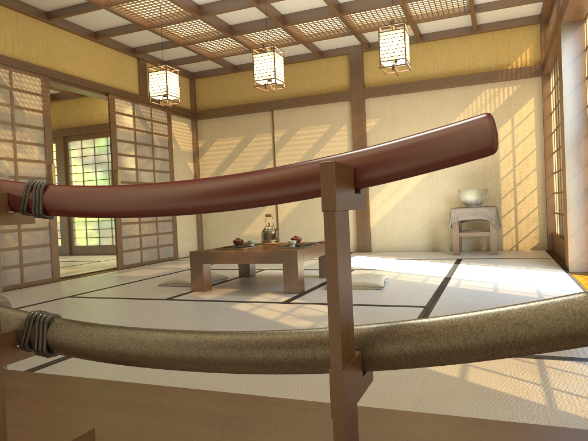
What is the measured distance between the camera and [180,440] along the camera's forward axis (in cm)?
123

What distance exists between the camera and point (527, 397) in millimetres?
1729

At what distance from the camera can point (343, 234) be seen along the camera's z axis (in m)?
0.67

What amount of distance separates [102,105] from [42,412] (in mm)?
8595

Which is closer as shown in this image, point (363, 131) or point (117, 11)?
point (117, 11)

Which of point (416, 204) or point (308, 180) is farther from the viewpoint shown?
point (416, 204)

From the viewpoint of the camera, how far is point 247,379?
2039mm

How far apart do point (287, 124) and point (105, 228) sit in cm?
398

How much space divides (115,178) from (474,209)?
4.53 meters

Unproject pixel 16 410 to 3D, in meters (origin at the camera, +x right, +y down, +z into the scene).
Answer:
(-0.80, 0.55, 1.47)

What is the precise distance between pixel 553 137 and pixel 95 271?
5973mm

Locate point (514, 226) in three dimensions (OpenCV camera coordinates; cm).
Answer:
(291, 8, 671)

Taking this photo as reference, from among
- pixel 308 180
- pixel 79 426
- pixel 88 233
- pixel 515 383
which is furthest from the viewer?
pixel 88 233

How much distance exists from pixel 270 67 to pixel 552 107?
12.5 feet

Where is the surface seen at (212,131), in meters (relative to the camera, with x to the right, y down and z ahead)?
(-1.34, -1.47, 8.38)

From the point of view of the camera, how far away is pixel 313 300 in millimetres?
3741

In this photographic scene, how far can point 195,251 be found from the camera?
14.4 feet

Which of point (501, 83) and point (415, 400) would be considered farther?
point (501, 83)

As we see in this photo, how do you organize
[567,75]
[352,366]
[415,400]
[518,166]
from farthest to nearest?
[518,166] > [567,75] > [415,400] > [352,366]

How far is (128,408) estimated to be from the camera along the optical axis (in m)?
1.45

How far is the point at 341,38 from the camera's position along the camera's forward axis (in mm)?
7028

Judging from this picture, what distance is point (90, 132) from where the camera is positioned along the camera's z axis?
9.20 metres

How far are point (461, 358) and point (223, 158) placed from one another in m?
7.85
